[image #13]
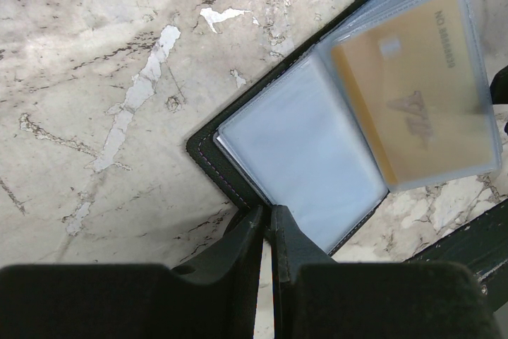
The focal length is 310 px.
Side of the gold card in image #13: right.
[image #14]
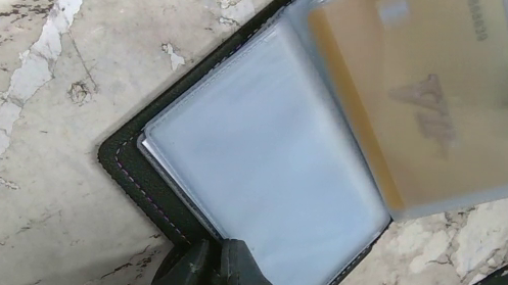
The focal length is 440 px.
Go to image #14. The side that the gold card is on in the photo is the right.
